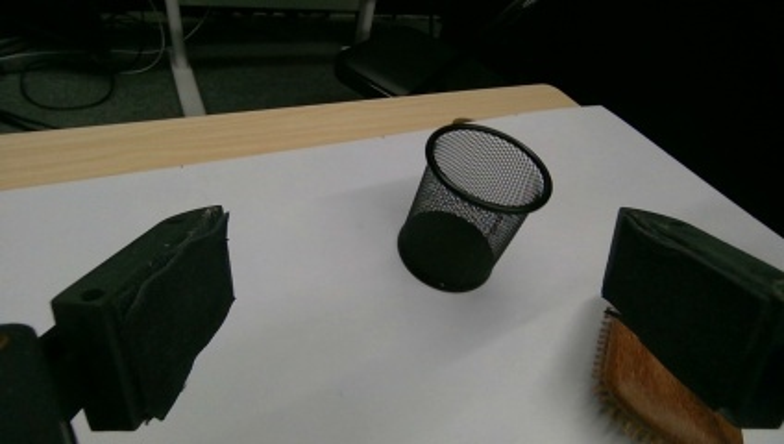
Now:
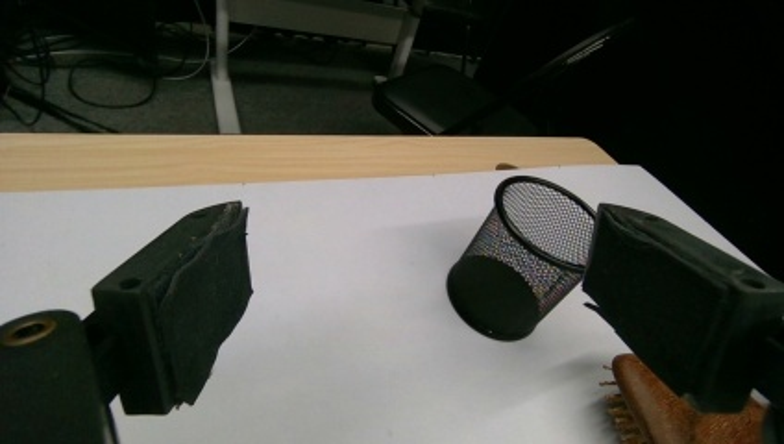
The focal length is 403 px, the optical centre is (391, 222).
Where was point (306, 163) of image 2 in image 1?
[251, 140]
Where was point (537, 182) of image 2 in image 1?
[473, 128]
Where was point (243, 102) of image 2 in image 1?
[207, 89]
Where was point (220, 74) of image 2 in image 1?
[180, 62]
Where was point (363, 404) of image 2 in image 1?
[312, 368]
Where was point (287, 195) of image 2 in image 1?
[229, 173]
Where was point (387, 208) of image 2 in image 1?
[334, 174]
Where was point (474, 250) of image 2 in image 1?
[419, 208]
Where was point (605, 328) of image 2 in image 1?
[563, 268]
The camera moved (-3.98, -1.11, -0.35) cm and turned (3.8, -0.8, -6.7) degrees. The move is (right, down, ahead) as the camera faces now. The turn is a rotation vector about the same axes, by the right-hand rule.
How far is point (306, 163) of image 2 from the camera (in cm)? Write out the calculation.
In image 1: (251, 140)
Lens distortion: small
With the camera's turn undone = (251, 140) rotated by (-3.8, 0.8, 6.7) degrees = (268, 153)
Parallax in x = 268 - 306 = -38 px
Pixels from centre = 268 - 391 = -123 px
Depth = (focal length * move right - pixels from centre * move ahead) / parallax = (403 * (-3.98) - (-123) * (-0.35)) / (-38) = (-1603.94 - 43.05) / (-38) = -1646.99 / (-38) = 43.3 cm
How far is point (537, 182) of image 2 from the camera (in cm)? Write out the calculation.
In image 1: (473, 128)
Lens distortion: small
With the camera's turn undone = (473, 128) rotated by (-3.8, 0.8, 6.7) degrees = (487, 166)
Parallax in x = 487 - 537 = -50 px
Pixels from centre = 487 - 391 = 96 px
Depth = (focal length * move right - pixels from centre * move ahead) / parallax = (403 * (-3.98) - 96 * (-0.35)) / (-50) = (-1603.94 - (-33.6)) / (-50) = -1570.34 / (-50) = 31.4 cm
